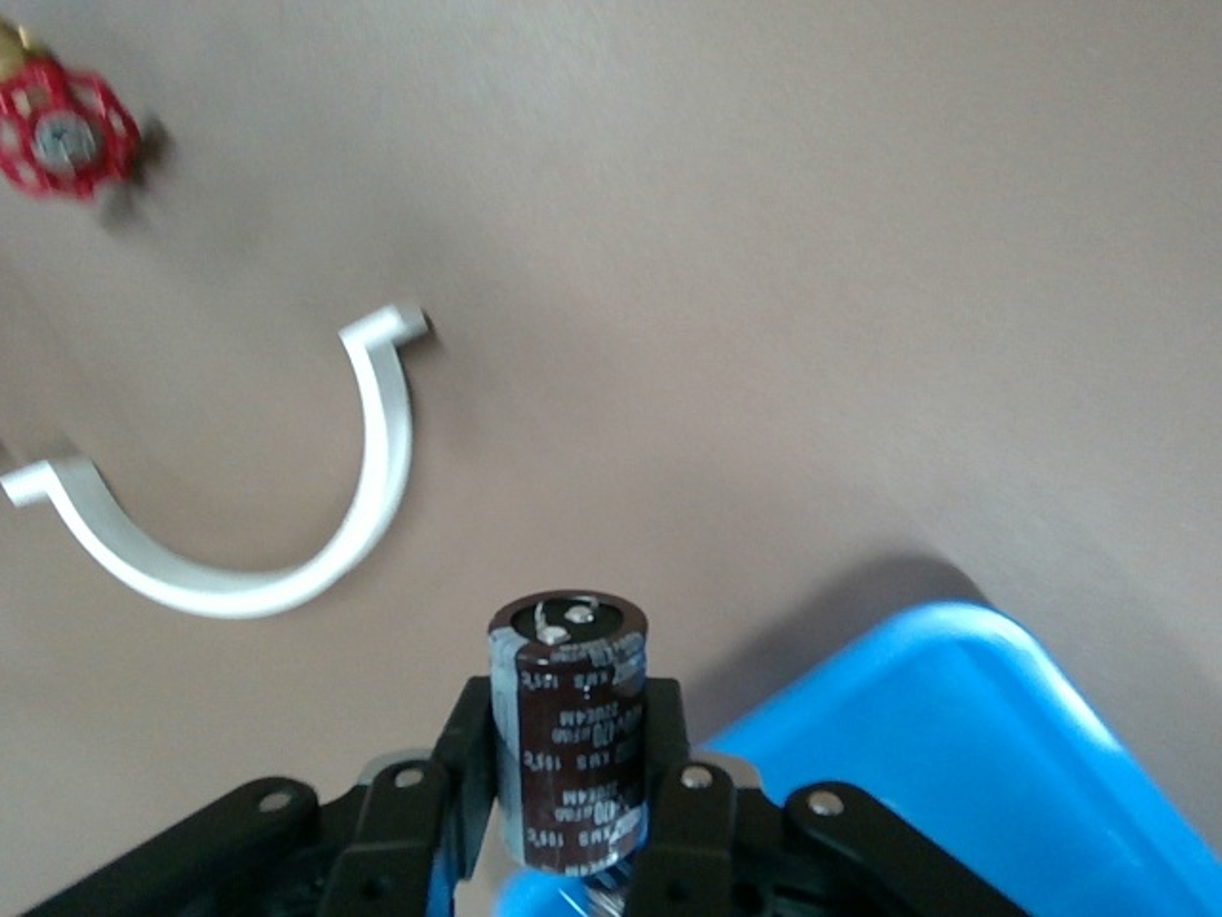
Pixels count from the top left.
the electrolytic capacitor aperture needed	2.6 centimeters
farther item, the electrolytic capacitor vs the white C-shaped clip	The white C-shaped clip
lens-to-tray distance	30.7 centimeters
